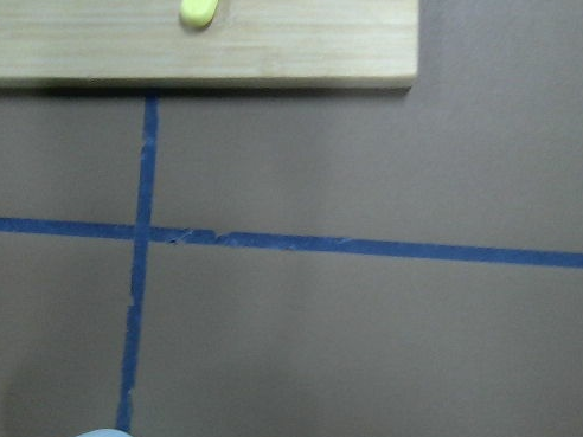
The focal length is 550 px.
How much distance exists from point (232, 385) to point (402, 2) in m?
0.270

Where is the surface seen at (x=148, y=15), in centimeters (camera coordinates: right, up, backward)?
(-9.3, 13.2, -36.1)

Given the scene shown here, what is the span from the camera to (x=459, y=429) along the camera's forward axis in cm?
34.3

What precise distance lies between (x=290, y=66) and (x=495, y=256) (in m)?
0.180

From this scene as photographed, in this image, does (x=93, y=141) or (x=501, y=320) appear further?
(x=93, y=141)

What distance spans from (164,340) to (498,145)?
253 mm

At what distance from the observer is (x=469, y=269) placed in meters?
0.352

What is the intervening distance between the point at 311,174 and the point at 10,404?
9.76 inches

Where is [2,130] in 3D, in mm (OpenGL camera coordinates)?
(-195, 59, -375)

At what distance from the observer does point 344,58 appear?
35.4cm

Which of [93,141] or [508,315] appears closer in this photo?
[508,315]

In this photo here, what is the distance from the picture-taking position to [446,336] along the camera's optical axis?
1.144ft

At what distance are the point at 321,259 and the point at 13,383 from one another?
0.713ft

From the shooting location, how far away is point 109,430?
348mm

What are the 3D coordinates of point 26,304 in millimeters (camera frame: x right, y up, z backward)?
(-175, -57, -362)

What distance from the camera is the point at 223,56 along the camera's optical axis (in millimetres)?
357

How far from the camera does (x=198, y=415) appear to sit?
0.351 metres

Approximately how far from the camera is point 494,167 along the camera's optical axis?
0.358 meters

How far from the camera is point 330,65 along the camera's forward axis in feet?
1.160

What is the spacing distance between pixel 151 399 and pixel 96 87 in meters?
0.211
